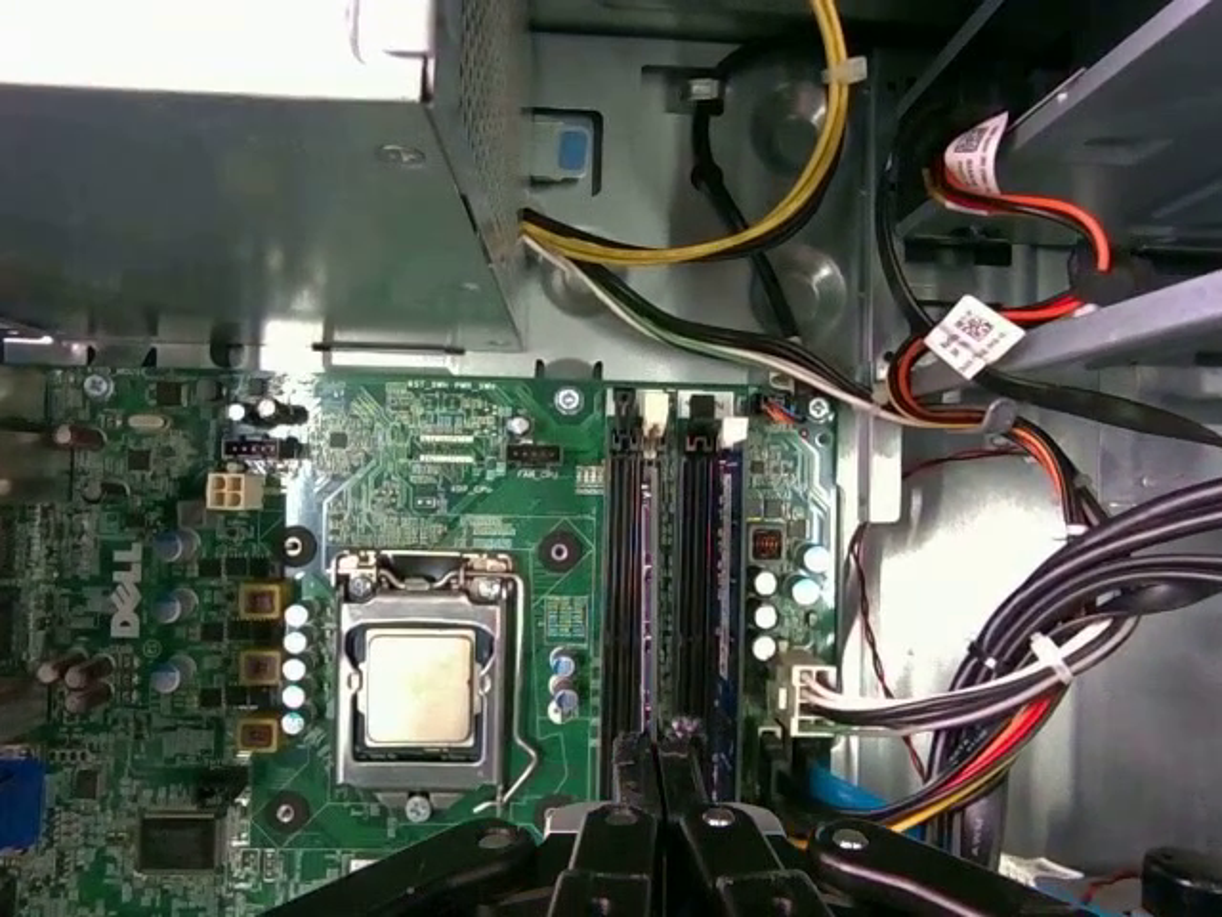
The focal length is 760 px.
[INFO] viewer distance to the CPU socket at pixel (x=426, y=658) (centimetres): 20.9
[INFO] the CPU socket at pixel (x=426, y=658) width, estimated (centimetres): 4.8
